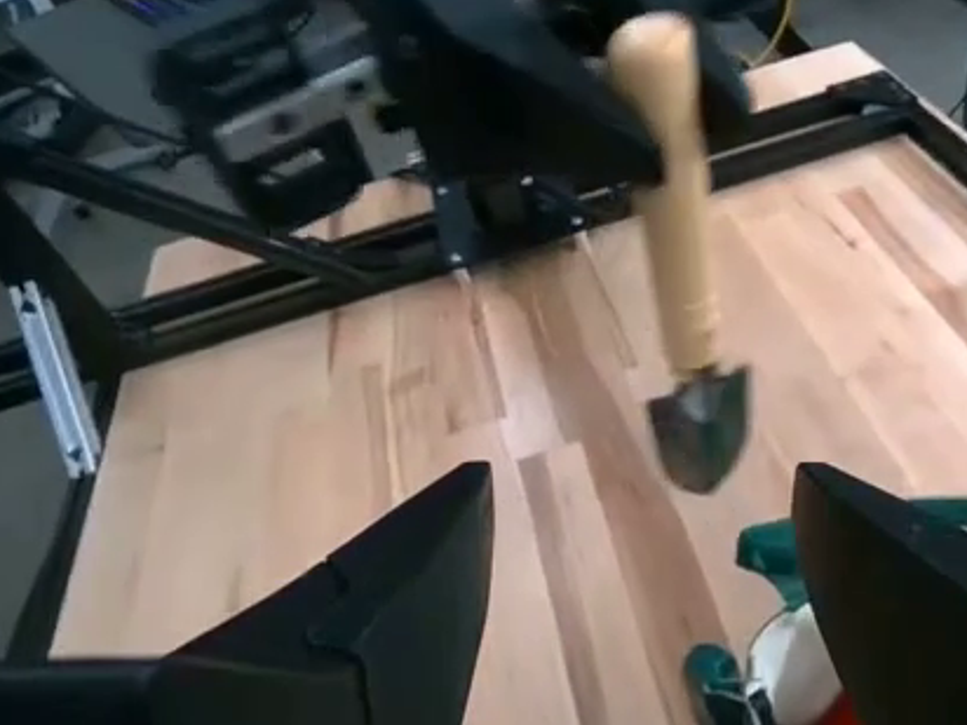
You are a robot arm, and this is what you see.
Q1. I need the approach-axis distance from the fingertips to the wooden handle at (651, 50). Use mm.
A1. Estimated 62mm.

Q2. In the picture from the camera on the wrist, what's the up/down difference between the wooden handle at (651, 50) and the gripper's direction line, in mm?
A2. 60mm up in the tool frame.

